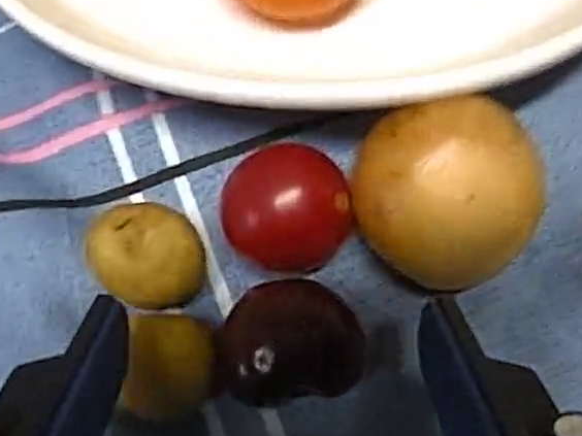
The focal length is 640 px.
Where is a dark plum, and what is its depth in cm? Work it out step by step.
Position in the image: (291, 359)
Edges: (215, 343), (365, 343)
Size in pixels = 365 − 215 = 150 px
Physical size ≈ 3.3 cm
Distance = focal length × physical size ÷ size in pixels = 640 × 3.3 ÷ 150 = 14.1 cm
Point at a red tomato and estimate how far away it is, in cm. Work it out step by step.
Position in the image: (286, 207)
Edges: (240, 162), (334, 256)
Size in pixels = √((334 − 240)² + (256 − 162)²) = 133 px
Physical size ≈ 3.1 cm
Distance = focal length × physical size ÷ size in pixels = 640 × 3.1 ÷ 133 = 14.9 cm
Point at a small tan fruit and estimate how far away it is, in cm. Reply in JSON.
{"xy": [147, 256], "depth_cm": 14.0}
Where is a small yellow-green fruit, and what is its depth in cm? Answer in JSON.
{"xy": [165, 367], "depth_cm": 13.0}
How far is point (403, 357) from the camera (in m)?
0.145
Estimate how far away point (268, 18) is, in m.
0.185
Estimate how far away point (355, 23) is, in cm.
18.2
